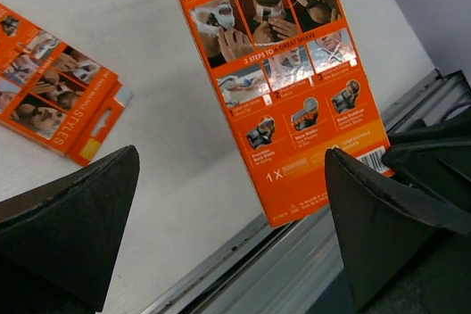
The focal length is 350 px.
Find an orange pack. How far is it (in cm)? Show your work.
Position in the image: (262, 10)
Edges: (216, 92), (353, 40)
Span in pixels = sqrt((353 - 216)^2 + (92 - 40)^2) = 147 px
Physical span: about 9.7 cm
Distance = focal length * physical span / span in pixels = 350 * 9.7 / 147 = 23.1 cm
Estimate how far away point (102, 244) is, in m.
0.110
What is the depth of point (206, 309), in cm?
37.5
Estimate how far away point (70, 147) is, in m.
0.335
